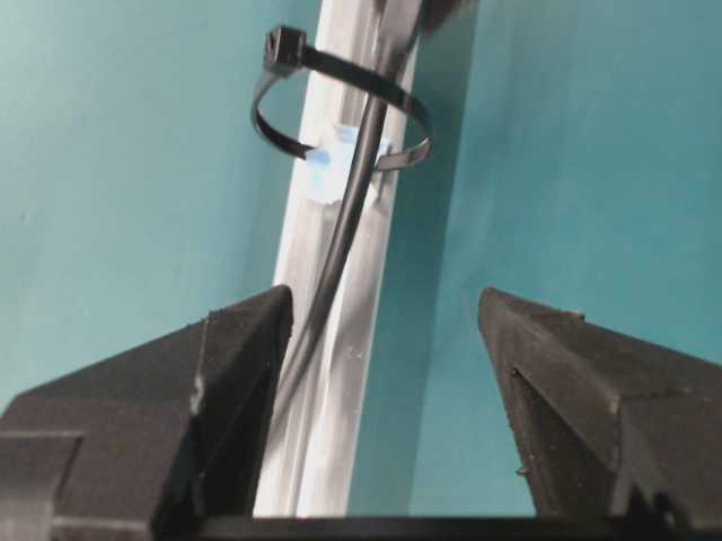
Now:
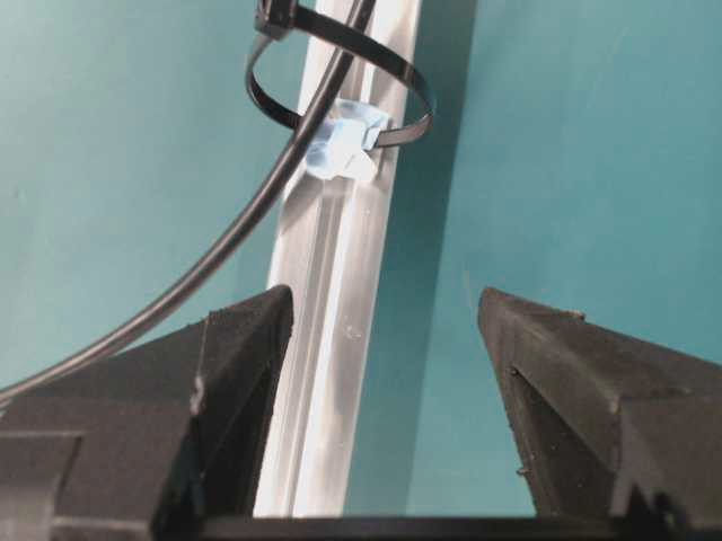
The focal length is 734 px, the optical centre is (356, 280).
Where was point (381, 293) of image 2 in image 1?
[383, 312]
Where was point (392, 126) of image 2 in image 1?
[391, 151]
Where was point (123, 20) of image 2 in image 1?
[131, 50]
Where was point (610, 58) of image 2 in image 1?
[607, 79]
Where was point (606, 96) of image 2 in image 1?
[602, 117]
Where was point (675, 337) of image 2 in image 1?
hidden
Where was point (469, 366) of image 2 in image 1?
[470, 383]
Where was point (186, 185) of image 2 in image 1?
[193, 209]
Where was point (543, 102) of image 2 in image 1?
[540, 123]
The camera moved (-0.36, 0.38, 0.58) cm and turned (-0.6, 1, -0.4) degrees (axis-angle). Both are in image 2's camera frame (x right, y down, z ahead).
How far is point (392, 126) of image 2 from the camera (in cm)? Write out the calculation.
Same point in image 1: (391, 151)
Lens distortion: small
With the camera's turn undone = (391, 151) rotated by (0.6, -1, 0.4) degrees = (379, 143)
Disparity in y = 143 − 126 = 17 px
Pixels from centre = 143 − 280 = -137 px
Depth = (focal length × move down − pixels from centre × move ahead) / disparity = (734 × 0.38 − (-137) × 0.58) / 17 = (278.92 − (-79.46)) / 17 = 358.38 / 17 = 21.1 cm
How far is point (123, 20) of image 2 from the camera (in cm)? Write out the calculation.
Same point in image 1: (131, 50)
Lens distortion: small
With the camera's turn undone = (131, 50) rotated by (0.6, -1, 0.4) degrees = (118, 39)
Disparity in y = 39 − 20 = 19 px
Pixels from centre = 39 − 280 = -241 px
Depth = (focal length × move down − pixels from centre × move ahead) / disparity = (734 × 0.38 − (-241) × 0.58) / 19 = (278.92 − (-139.78)) / 19 = 418.7 / 19 = 22.0 cm
